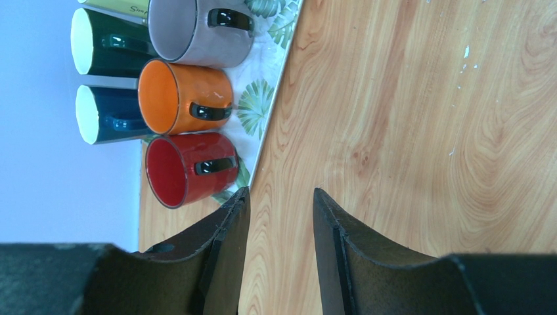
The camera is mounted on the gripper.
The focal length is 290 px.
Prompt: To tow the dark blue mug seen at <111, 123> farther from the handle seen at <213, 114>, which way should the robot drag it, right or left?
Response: left

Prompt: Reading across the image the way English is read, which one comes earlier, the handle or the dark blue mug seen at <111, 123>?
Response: the dark blue mug

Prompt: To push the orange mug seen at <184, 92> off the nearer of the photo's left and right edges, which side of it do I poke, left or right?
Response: right

